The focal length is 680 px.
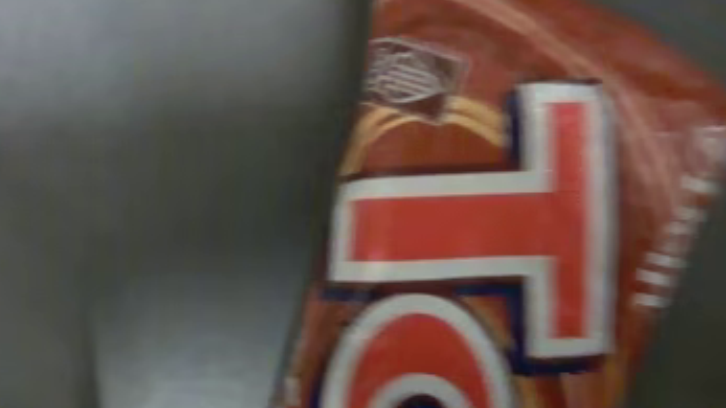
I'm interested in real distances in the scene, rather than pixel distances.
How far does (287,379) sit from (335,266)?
16 mm

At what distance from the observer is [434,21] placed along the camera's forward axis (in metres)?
0.079

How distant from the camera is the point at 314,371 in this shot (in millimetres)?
80

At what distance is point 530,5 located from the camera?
8.0 centimetres

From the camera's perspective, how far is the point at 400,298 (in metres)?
0.079

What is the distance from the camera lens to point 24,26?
8.3cm

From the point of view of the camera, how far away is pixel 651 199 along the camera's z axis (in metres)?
0.080

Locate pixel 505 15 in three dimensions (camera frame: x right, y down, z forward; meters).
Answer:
(0.017, -0.022, 0.079)

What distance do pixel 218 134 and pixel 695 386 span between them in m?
0.074

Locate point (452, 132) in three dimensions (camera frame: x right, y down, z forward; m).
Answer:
(0.010, -0.008, 0.078)

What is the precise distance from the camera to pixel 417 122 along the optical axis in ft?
0.257

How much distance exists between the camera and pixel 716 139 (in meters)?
0.080

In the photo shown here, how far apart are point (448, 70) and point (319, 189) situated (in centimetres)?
2.2

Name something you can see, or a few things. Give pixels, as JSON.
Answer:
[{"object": "red snack packet", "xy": [463, 331]}]
